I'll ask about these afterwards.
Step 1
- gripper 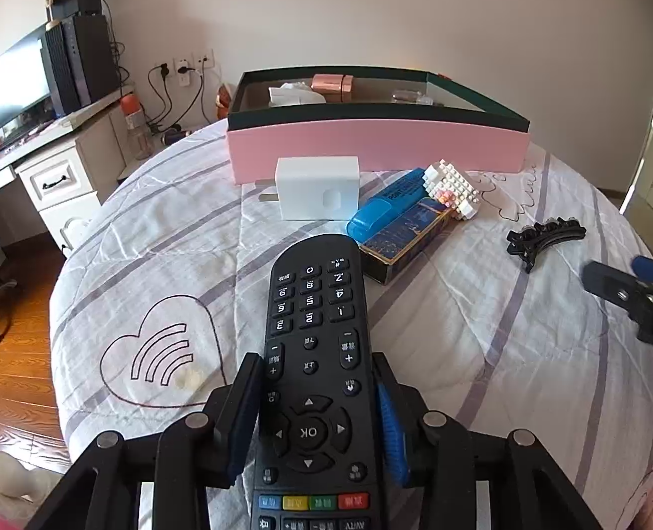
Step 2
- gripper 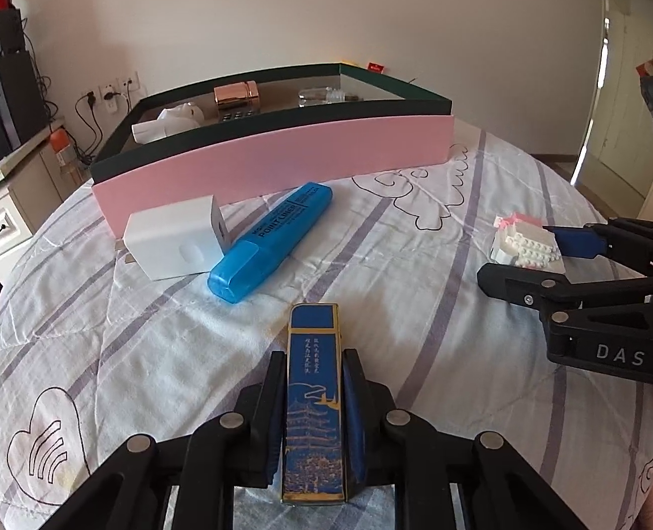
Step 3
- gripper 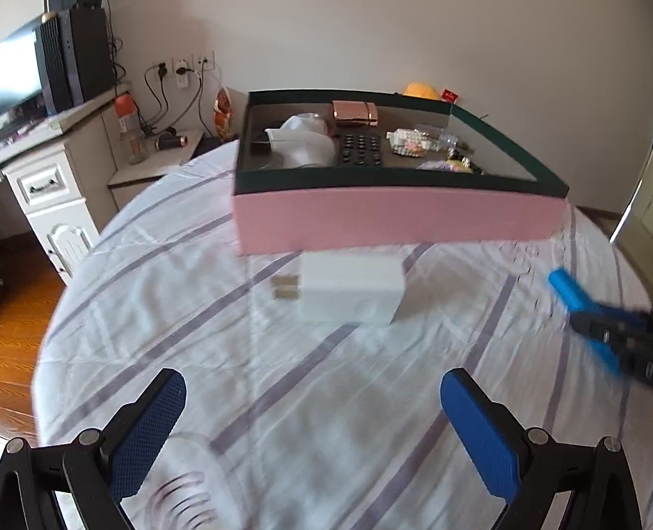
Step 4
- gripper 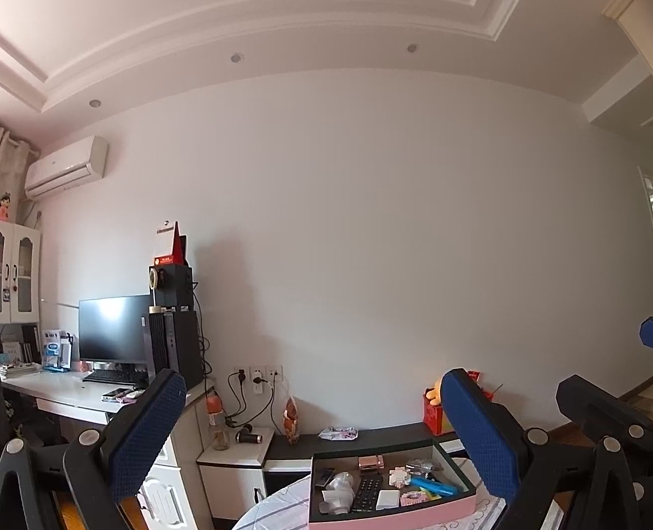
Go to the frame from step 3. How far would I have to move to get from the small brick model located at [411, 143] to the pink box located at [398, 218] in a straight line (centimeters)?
15
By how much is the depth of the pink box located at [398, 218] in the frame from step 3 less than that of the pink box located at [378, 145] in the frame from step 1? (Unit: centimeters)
3
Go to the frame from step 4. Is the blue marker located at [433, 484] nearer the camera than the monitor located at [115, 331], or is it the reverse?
blue marker
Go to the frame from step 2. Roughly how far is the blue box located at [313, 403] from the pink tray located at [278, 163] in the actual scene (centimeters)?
16
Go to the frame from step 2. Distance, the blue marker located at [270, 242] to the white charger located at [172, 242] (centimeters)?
5
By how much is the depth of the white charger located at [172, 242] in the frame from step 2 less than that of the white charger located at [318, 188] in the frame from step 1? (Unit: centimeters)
4
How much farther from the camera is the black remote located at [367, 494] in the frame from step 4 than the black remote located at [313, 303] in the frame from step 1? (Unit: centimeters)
33
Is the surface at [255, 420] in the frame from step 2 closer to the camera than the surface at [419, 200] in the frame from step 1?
yep
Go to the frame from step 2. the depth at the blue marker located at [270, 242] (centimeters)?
15
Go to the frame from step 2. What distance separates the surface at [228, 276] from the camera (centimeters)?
13
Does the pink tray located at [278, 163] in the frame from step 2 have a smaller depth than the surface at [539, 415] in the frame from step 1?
nope
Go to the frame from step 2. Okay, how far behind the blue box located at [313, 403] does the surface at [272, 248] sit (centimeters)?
6
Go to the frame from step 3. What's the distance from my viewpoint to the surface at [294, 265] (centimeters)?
19
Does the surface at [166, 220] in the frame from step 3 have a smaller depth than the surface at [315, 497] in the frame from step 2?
nope
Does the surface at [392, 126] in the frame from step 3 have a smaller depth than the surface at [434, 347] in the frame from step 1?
nope
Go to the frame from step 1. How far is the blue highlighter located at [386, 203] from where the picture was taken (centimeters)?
18
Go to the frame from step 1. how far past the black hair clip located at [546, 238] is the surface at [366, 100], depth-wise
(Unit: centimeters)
23
